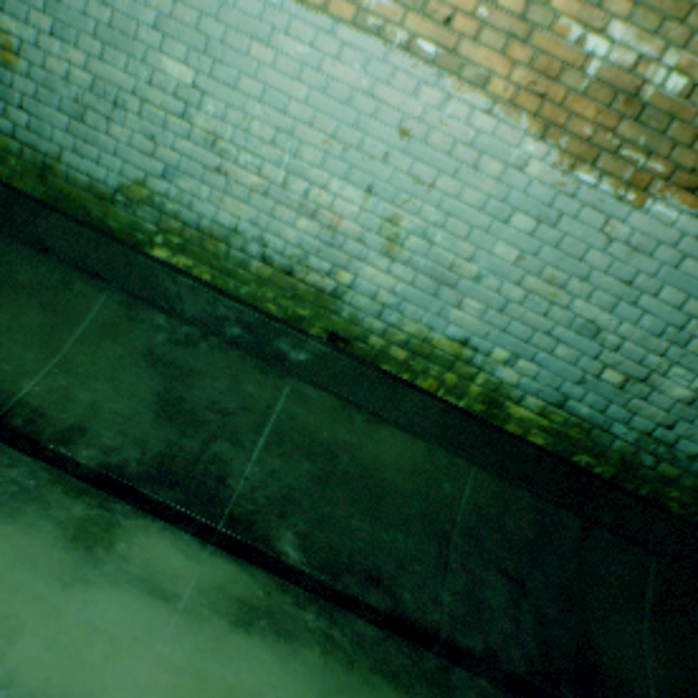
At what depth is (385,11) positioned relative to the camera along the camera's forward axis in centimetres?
446

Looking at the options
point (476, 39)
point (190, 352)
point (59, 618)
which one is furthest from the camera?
point (190, 352)

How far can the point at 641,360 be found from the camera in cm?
495

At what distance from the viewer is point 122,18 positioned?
182 inches

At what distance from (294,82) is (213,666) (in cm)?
312

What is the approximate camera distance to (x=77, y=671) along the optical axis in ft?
9.70

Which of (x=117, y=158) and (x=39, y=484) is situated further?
(x=117, y=158)

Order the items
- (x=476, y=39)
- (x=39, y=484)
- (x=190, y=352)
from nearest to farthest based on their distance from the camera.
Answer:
(x=39, y=484), (x=476, y=39), (x=190, y=352)

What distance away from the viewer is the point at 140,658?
3.16 m

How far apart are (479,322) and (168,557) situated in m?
2.35

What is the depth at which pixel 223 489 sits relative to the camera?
423cm

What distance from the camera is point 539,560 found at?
15.9 feet

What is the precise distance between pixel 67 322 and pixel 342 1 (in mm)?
2326

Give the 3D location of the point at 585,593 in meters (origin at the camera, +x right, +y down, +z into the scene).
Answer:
(1.38, 1.46, 4.80)

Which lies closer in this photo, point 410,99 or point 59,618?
point 59,618

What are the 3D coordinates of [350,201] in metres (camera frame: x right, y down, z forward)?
(-0.01, -0.83, 4.83)

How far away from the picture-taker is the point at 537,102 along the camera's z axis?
14.9 feet

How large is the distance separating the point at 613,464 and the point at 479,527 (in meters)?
1.00

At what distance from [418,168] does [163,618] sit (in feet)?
9.23

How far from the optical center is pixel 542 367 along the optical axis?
198 inches

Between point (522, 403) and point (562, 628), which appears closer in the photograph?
point (562, 628)

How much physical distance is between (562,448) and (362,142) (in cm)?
224

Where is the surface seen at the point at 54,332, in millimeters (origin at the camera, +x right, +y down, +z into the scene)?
(-1734, -86, 4630)
